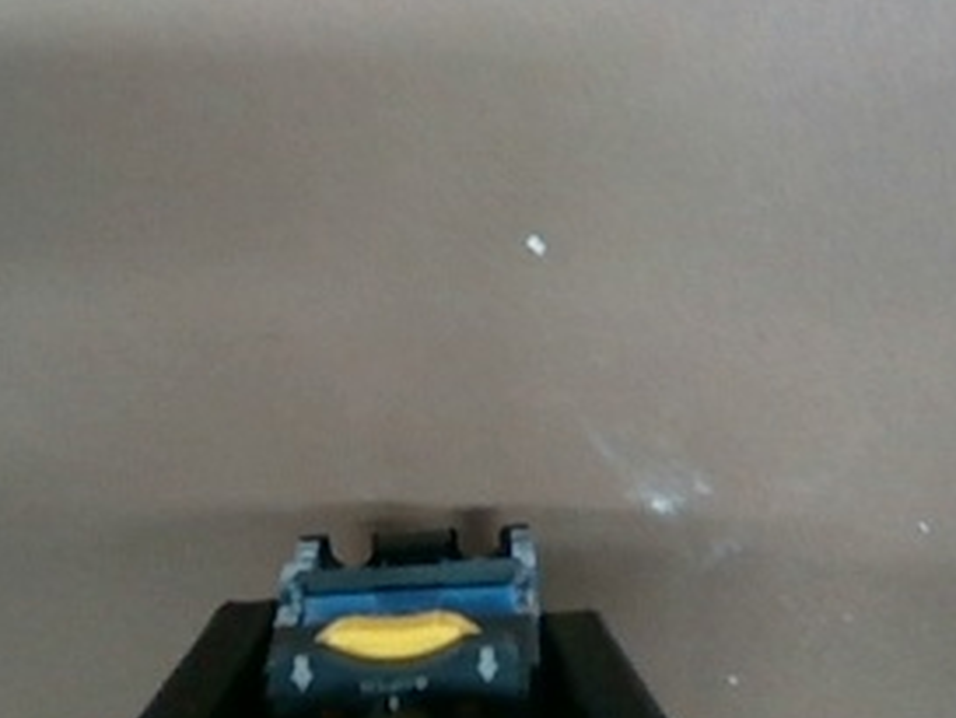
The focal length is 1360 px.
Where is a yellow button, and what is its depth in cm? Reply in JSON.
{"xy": [386, 639], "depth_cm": 13.7}
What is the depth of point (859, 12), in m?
0.172
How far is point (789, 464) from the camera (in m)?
0.181
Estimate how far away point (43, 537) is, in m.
0.180
